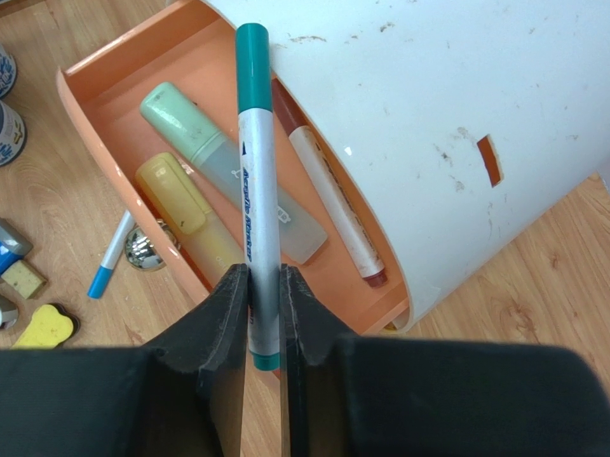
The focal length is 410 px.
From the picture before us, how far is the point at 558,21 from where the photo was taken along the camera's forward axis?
0.602ft

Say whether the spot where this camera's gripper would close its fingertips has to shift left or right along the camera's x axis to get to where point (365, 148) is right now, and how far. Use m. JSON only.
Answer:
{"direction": "right", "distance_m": 0.039}

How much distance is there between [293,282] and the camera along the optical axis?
120 mm

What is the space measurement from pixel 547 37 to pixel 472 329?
30.6 cm

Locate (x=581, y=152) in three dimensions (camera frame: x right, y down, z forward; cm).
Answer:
(12.8, -3.6, 20.3)

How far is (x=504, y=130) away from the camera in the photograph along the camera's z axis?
180 mm

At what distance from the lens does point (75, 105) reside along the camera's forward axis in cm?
14.9

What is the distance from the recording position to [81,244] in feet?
1.206

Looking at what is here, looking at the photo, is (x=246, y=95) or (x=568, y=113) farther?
(x=568, y=113)

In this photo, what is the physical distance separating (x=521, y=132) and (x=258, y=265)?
12.8cm

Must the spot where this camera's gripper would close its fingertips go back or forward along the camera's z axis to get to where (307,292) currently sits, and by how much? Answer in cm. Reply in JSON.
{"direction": "back", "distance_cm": 3.7}

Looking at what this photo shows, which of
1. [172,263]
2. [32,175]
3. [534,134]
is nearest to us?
[172,263]

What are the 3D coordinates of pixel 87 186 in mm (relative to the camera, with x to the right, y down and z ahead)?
(-210, -40, 374)

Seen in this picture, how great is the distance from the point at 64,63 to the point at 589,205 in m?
0.559

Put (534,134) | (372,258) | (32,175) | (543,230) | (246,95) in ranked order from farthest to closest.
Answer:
(543,230) → (32,175) → (372,258) → (534,134) → (246,95)

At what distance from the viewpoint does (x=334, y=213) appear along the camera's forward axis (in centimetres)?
21.7

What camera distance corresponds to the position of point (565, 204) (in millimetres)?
454

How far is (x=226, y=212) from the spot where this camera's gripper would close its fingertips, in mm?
67

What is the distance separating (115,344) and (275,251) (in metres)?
0.296

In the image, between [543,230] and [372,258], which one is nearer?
[372,258]

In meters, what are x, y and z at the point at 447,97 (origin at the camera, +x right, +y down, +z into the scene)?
(0.056, -0.052, 0.167)

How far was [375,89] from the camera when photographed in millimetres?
158

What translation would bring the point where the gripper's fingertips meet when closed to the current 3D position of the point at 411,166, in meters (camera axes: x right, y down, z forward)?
(0.057, -0.041, 0.014)

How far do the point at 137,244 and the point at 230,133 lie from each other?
0.078 metres

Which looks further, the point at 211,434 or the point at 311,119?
the point at 311,119

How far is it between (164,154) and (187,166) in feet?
0.043

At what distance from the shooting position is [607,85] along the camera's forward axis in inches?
7.65
